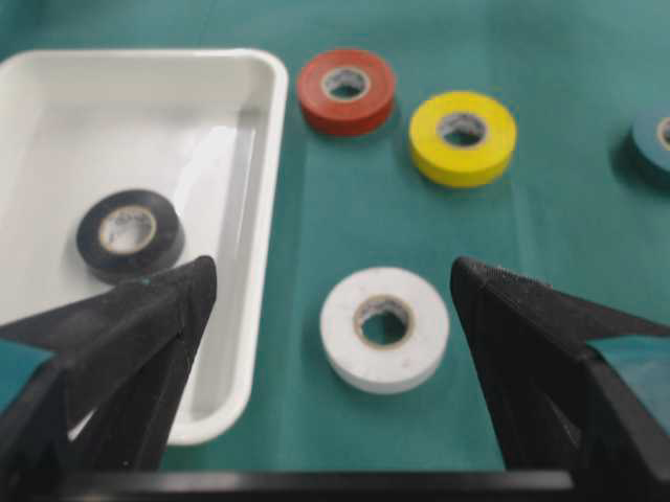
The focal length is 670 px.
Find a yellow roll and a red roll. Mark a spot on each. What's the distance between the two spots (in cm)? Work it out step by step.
Yellow roll: at (462, 131), depth ≈ 49.4 cm
Red roll: at (345, 84), depth ≈ 51.6 cm
Gap across the image ≈ 9.4 cm
Depth gap = 51.6 - 49.4 = 2.2 cm
Total distance = √(gap across the image² + depth gap²) = √(9.4² + 2.2²) = 9.7 cm
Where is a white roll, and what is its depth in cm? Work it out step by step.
Position in the image: (378, 368)
Edge pixels: (320, 331), (448, 331)
Span in the image = 448 - 320 = 128 px
Physical span ≈ 7.5 cm
Depth = focal length · physical span / span in the image = 670 · 7.5 / 128 = 39.3 cm
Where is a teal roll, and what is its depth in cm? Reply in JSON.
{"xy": [652, 124], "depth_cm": 46.9}
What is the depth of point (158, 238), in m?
0.431
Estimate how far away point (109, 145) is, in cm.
50.2
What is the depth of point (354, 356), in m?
0.386
